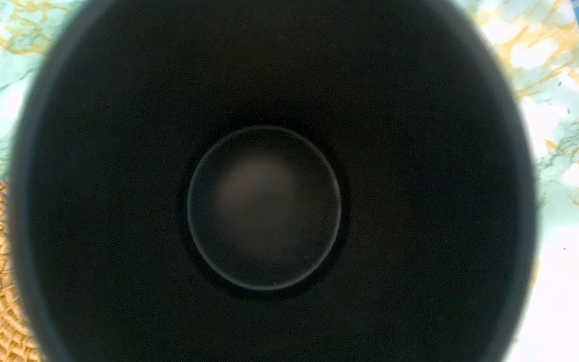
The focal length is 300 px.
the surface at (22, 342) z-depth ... 13.3 cm.
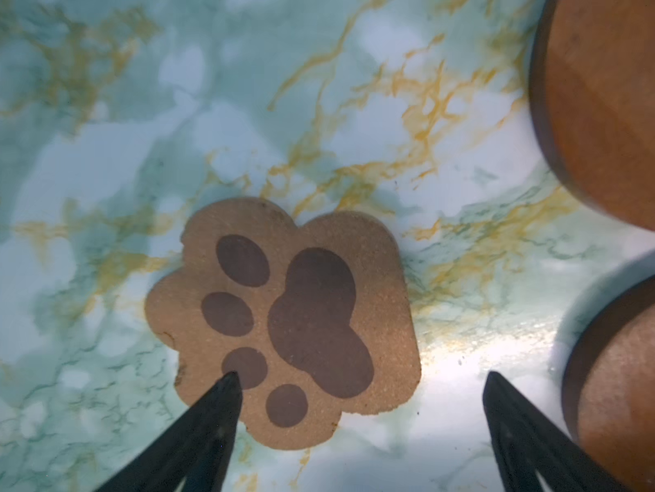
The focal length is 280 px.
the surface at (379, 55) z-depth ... 9.6 cm.
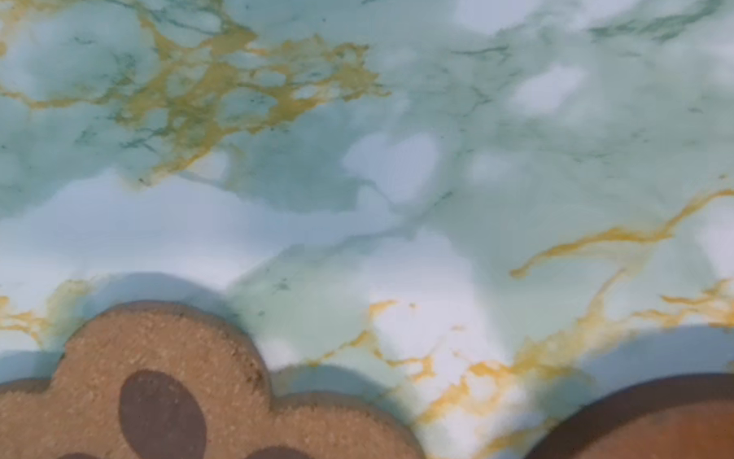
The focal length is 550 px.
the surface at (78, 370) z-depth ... 12.7 cm.
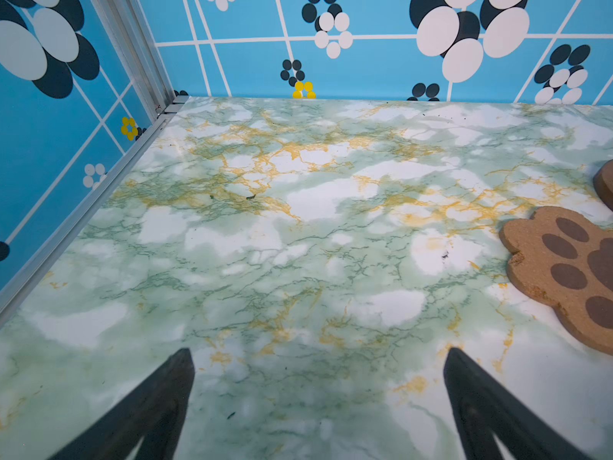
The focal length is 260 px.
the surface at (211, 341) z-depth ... 17.9 cm.
